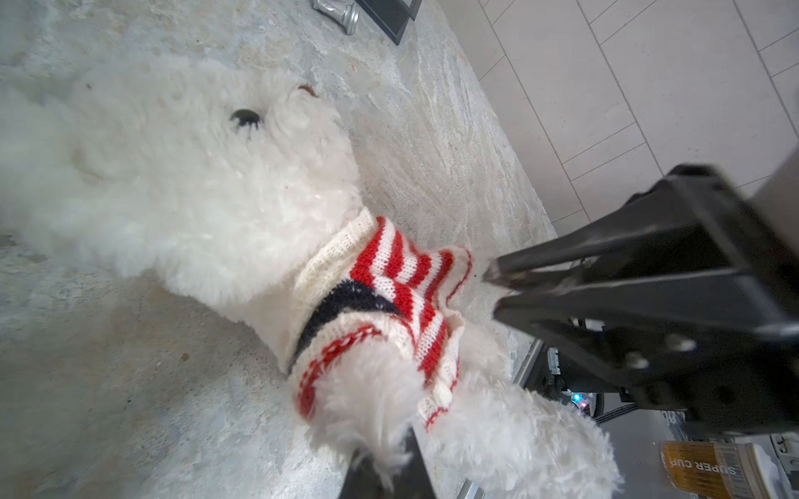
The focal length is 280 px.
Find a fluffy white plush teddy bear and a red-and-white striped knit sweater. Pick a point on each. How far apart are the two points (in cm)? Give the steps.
Fluffy white plush teddy bear: pixel (187, 172), depth ≈ 9.8 cm
Red-and-white striped knit sweater: pixel (370, 265), depth ≈ 12.6 cm
Offset across the image ≈ 7.0 cm
Depth offset = 12.6 - 9.8 = 2.8 cm
Total distance = sqrt(offset across the image^2 + depth offset^2) = sqrt(7.0^2 + 2.8^2) = 7.5 cm
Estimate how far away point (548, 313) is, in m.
0.12
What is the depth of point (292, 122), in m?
0.11
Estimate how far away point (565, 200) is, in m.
0.59
